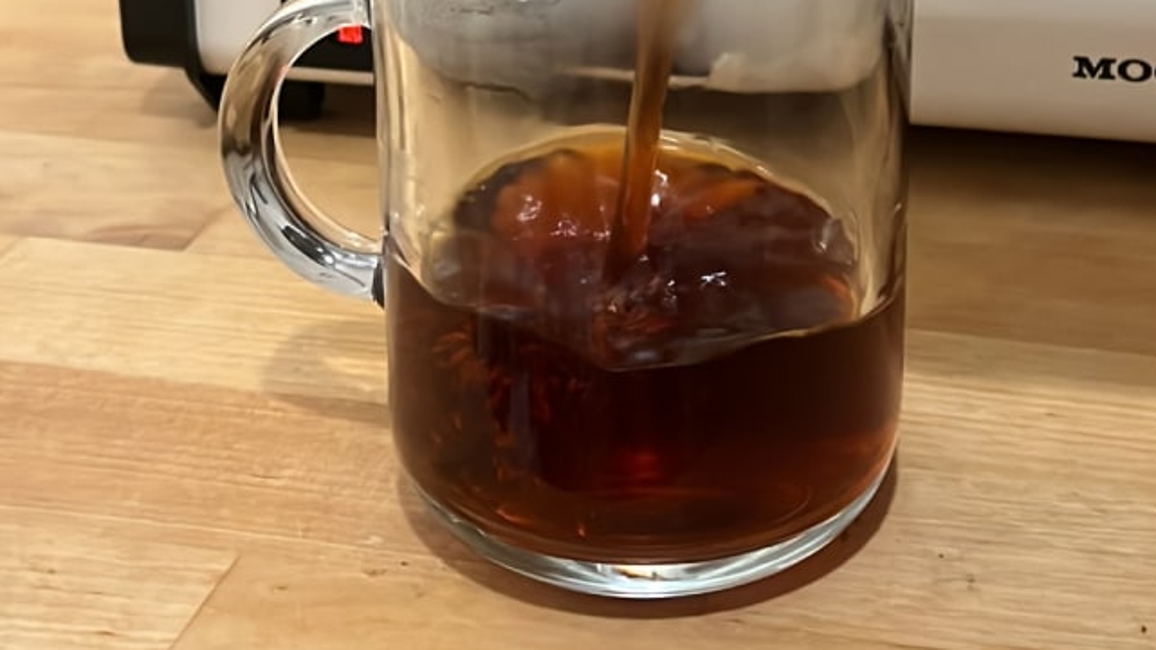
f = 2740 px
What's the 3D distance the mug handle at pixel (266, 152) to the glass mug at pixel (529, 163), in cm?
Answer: Just about 4.5 centimetres.
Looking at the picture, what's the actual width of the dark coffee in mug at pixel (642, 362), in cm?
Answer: Probably around 7.3 centimetres.
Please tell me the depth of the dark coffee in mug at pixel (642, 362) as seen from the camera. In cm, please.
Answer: I'd estimate 38.4 centimetres.
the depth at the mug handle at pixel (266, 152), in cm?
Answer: The camera is 42.8 centimetres from the mug handle at pixel (266, 152).
